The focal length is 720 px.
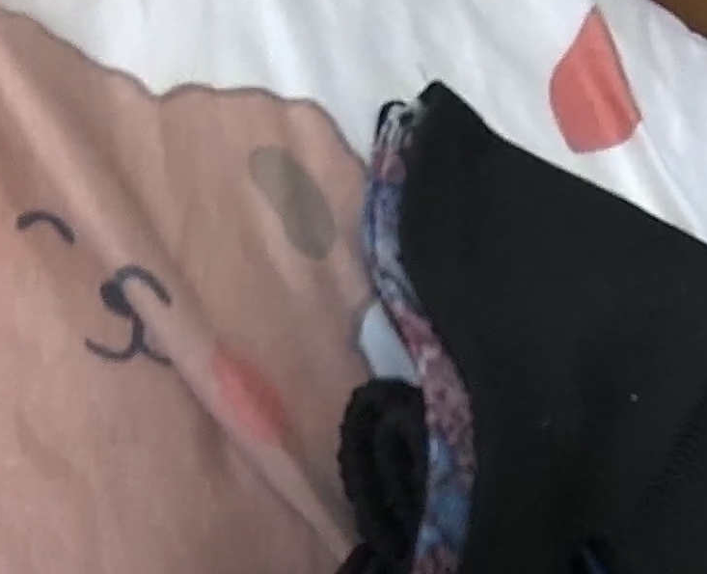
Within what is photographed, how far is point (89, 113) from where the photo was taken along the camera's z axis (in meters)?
0.166

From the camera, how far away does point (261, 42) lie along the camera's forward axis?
0.202 metres

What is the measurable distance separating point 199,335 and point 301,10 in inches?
4.50

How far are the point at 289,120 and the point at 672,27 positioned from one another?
0.804 ft

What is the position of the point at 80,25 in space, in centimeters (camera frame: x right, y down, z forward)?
(-7.6, -7.1, 17.4)

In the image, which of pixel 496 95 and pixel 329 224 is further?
pixel 496 95

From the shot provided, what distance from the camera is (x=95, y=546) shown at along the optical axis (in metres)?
0.129

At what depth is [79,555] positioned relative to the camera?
0.127 metres

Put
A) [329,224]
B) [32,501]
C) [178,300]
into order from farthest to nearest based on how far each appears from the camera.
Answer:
[329,224]
[178,300]
[32,501]

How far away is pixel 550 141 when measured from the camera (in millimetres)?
248

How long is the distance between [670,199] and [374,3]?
141 millimetres

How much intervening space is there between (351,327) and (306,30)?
0.319ft

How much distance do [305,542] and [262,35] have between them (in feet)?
0.468

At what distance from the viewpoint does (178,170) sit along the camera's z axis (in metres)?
0.173

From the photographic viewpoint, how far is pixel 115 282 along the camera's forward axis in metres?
0.153

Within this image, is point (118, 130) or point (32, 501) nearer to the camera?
point (32, 501)

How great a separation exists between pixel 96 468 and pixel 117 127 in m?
0.082

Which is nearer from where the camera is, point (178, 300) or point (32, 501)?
point (32, 501)

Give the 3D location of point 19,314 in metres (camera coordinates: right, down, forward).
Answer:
(-0.072, 0.004, 0.140)

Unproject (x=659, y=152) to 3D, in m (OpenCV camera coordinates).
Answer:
(0.126, -0.059, 0.277)

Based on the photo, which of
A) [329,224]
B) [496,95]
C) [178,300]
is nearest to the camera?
[178,300]

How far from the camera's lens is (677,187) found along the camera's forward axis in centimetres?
27.4

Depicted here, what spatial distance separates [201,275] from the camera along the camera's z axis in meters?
0.165
